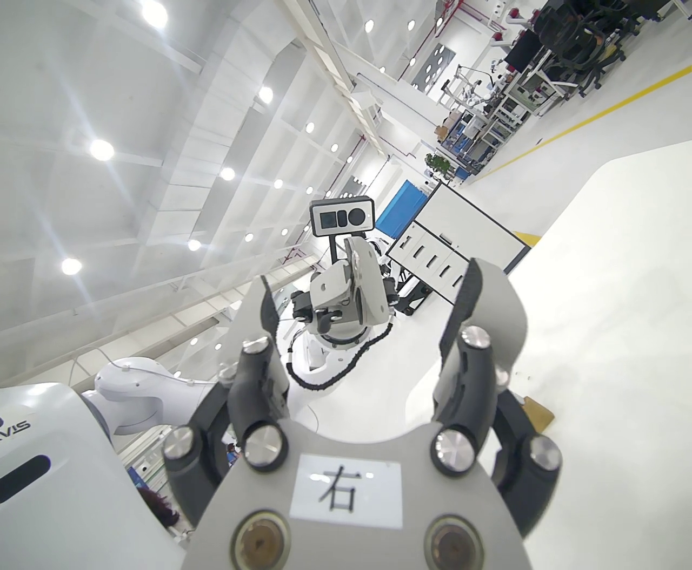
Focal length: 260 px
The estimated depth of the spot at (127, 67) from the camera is 2.30m.
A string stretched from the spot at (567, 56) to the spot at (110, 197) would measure 5.97m.
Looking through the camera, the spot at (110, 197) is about 2.92m away.
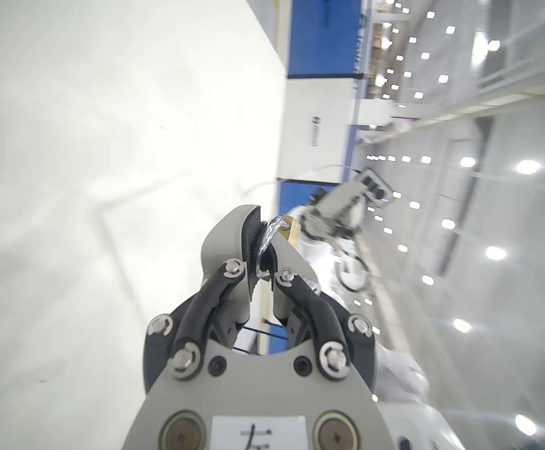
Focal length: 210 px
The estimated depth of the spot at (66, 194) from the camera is 0.14m.
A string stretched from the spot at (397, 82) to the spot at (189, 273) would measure 12.36m.
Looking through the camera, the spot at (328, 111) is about 2.76m away.
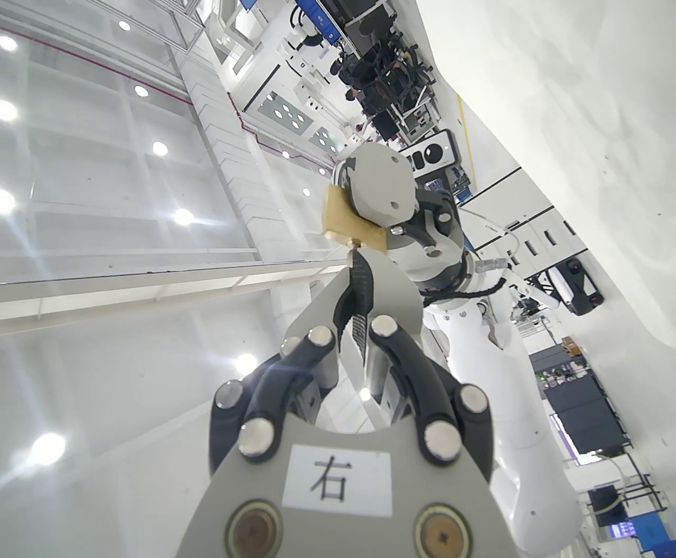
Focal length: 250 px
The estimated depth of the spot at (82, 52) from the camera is 3.98m.
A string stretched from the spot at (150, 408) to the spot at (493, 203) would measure 4.21m.
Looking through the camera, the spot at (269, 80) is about 5.77m away.
